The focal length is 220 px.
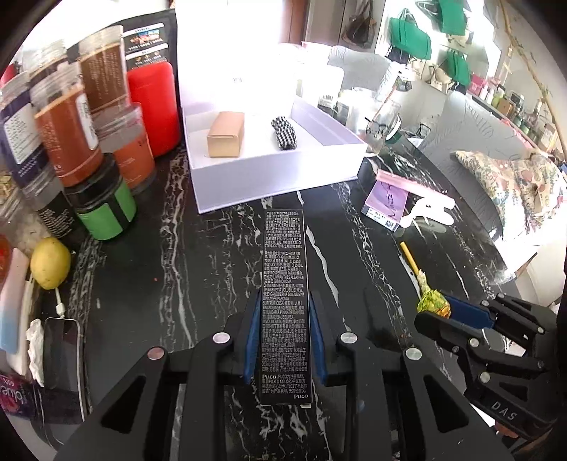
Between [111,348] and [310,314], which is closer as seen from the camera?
[310,314]

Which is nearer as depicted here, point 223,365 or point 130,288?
point 223,365

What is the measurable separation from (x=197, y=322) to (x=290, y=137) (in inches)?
10.94

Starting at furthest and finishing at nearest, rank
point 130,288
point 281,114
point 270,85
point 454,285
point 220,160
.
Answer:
point 281,114 > point 270,85 > point 220,160 > point 454,285 > point 130,288

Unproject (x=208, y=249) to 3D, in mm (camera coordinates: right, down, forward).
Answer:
(-72, 9, 204)

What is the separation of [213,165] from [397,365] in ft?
0.68

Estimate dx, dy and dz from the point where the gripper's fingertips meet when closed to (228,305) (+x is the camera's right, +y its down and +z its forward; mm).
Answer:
(-45, 20, 43)

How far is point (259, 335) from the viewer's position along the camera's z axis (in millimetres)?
99

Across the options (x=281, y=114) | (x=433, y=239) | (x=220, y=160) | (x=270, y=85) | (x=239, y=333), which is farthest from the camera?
(x=281, y=114)

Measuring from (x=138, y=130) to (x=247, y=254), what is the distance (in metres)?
0.20

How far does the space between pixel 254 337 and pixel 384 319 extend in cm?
14.1

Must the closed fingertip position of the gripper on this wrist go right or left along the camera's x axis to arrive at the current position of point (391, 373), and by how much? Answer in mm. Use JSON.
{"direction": "right", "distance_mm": 41}

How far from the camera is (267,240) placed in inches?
5.06

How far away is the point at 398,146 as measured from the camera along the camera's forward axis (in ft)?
1.33

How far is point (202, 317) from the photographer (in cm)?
16.4

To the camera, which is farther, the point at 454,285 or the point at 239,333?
the point at 454,285

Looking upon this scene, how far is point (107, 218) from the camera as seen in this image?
0.17 metres

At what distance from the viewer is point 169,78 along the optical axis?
0.728ft

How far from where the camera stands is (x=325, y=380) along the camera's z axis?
65 millimetres

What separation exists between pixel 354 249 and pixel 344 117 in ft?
1.09

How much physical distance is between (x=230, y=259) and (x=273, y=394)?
0.14 meters

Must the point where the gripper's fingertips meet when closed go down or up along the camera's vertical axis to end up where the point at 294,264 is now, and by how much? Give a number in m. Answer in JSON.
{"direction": "up", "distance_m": 0.021}

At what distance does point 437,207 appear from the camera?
25.4 cm

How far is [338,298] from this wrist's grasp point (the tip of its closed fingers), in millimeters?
77

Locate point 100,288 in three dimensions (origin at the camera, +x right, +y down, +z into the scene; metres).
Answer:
(-0.186, 0.049, 0.160)

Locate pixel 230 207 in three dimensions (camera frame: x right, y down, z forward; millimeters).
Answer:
(-59, -37, 240)

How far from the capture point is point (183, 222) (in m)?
0.22
